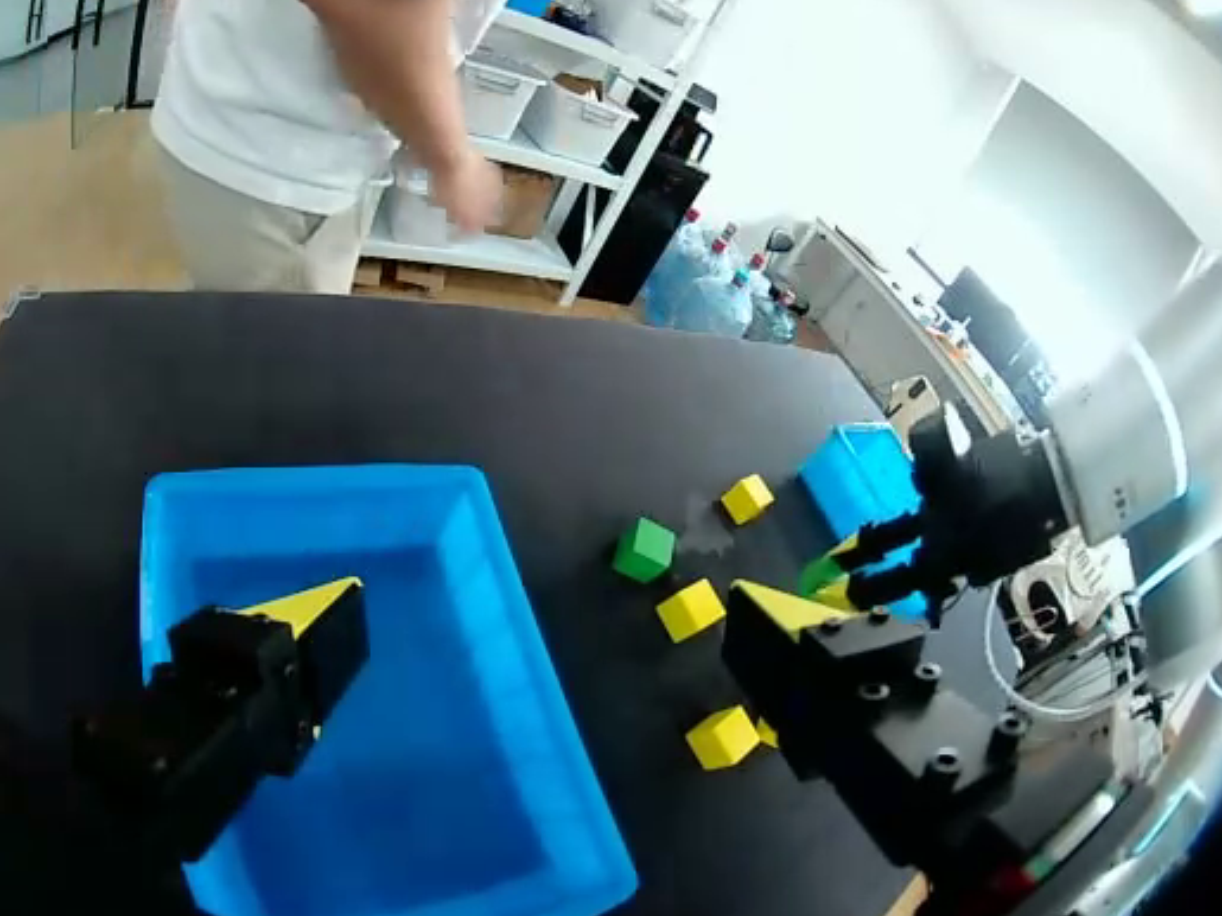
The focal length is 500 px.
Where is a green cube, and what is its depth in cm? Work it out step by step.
Pixel: (646, 551)
Endpoints: (631, 578), (658, 525)
Apparent size = √((658 - 631)² + (578 - 525)²) = 59 px
Physical size ≈ 4.1 cm
Distance from the camera = focal length × physical size / apparent size = 500 × 4.1 / 59 = 34.7 cm
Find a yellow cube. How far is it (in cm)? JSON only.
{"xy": [694, 608], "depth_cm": 29.8}
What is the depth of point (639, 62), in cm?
120.5
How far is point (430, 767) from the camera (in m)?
0.20
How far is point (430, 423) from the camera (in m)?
0.35
